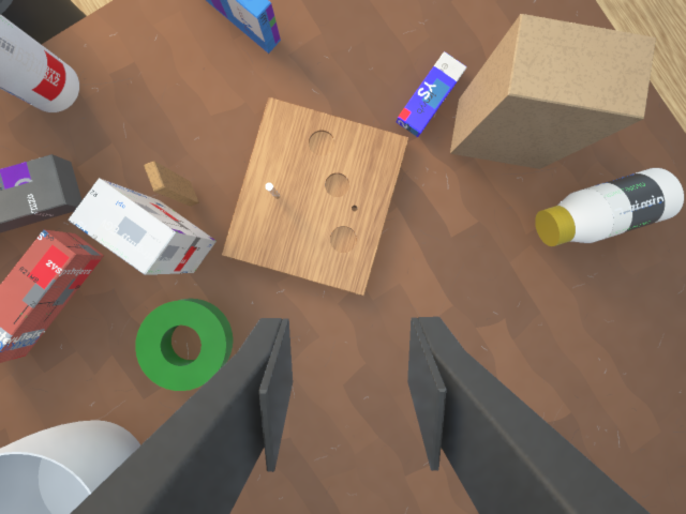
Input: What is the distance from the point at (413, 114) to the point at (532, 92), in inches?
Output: 4.4
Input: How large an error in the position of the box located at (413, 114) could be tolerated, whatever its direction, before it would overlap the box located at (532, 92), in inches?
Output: 0.4
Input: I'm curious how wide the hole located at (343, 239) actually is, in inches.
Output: 0.9
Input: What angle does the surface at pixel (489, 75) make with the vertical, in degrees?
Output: 0
